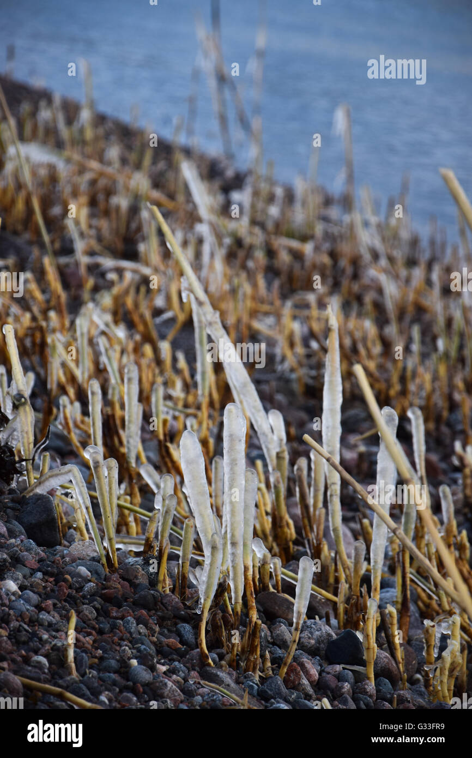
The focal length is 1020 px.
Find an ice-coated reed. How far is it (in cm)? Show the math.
Location: (235, 495)
Opposite edges: (233, 402), (236, 627)
Size in the image = √((236 − 233)² + (627 − 402)²) = 225 px
Real size ≈ 15.5 cm
Depth = focal length × real size ÷ size in the image = 1020 × 15.5 ÷ 225 = 70.3 cm
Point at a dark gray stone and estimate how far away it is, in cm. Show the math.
Location: (40, 520)
Opposite edges: (29, 495), (50, 546)
Size in the image = √((50 − 29)² + (546 − 495)²) = 55 px
Real size ≈ 4.2 cm
Depth = focal length × real size ÷ size in the image = 1020 × 4.2 ÷ 55 = 77.9 cm
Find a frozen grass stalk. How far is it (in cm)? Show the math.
Location: (332, 433)
Opposite edges: (328, 306), (349, 579)
Size in the image = √((349 − 328)² + (579 − 306)²) = 274 px
Real size ≈ 21.1 cm
Depth = focal length × real size ÷ size in the image = 1020 × 21.1 ÷ 274 = 78.5 cm
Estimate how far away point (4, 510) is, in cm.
77.6
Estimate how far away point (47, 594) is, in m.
0.706
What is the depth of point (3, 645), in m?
0.649
